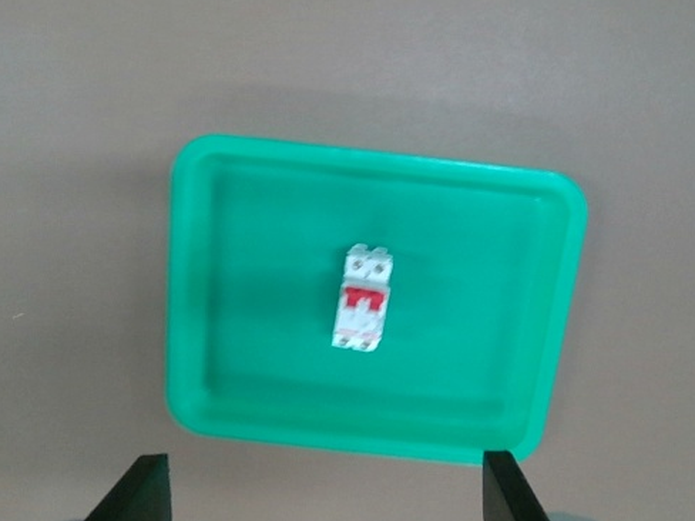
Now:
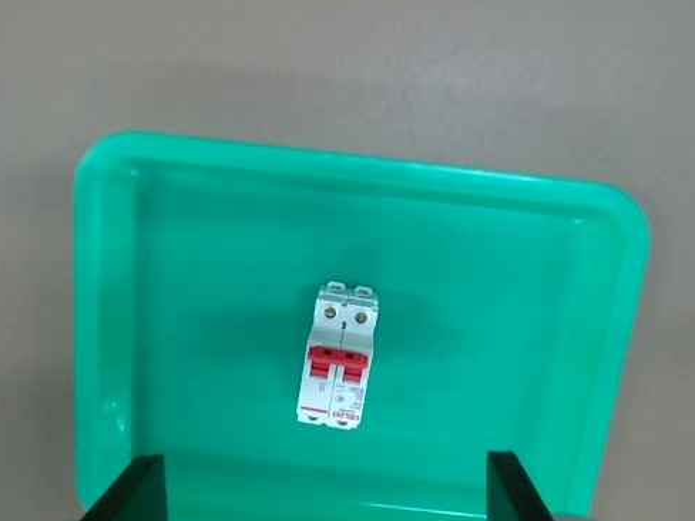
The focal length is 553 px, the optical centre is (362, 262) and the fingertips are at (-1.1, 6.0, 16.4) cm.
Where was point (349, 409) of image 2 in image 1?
[372, 331]
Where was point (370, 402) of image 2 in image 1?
[385, 334]
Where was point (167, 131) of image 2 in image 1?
[236, 134]
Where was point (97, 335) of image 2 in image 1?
[185, 283]
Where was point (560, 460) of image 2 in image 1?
[525, 379]
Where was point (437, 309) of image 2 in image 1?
[435, 265]
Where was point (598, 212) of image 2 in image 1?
[551, 193]
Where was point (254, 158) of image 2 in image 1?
[302, 154]
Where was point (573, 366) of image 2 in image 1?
[533, 308]
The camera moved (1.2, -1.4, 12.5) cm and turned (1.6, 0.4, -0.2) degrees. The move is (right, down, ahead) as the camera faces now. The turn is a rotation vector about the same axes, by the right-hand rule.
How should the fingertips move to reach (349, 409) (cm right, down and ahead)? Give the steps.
Same point in image 1: (372, 331)
Lens distortion: small
Without the rotation = (372, 331) rotated by (-1.6, -0.4, 0.2) degrees = (368, 347)
Shift in y = 347 − 409 = -62 px
Pixels from centre = 347 − 262 = 85 px
Depth = (focal length × move down − pixels from centre × move ahead) ÷ shift = (553 × (-1.4) − 85 × 12.5) ÷ (-62) = (-774.2 − 1062.5) ÷ (-62) = -1836.7 ÷ (-62) = 29.6 cm
Right of the camera = (x − centre x) × depth ÷ focal length = (349 − 362) × 29.6 ÷ 553 = -0.7 cm
Down from the camera = (y − centre y) × depth ÷ focal length = (409 − 262) × 29.6 ÷ 553 = 7.9 cm
Offset = (right, down, depth) − fingertips = (-0.7, 7.9, 29.6) − (-1.1, 6.0, 16.4) = (0.4, 1.9, 13.2) cm
Between the fingers? no
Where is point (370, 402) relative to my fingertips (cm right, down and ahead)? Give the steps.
Same point in image 1: (385, 334)
Lens distortion: small
Without the rotation = (385, 334) rotated by (-1.6, -0.4, 0.2) degrees = (381, 350)
Shift in y = 350 − 402 = -52 px
Pixels from centre = 350 − 262 = 88 px
Depth = (focal length × move down − pixels from centre × move ahead) ÷ shift = (553 × (-1.4) − 88 × 12.5) ÷ (-52) = (-774.2 − 1100) ÷ (-52) = -1874.2 ÷ (-52) = 36.0 cm
Right of the camera = (x − centre x) × depth ÷ focal length = (370 − 362) × 36.0 ÷ 553 = 0.5 cm
Down from the camera = (y − centre y) × depth ÷ focal length = (402 − 262) × 36.0 ÷ 553 = 9.1 cm
Offset = (right, down, depth) − fingertips = (0.5, 9.1, 36.0) − (-1.1, 6.0, 16.4) = (1.6, 3.1, 19.6) cm
Between the fingers? no
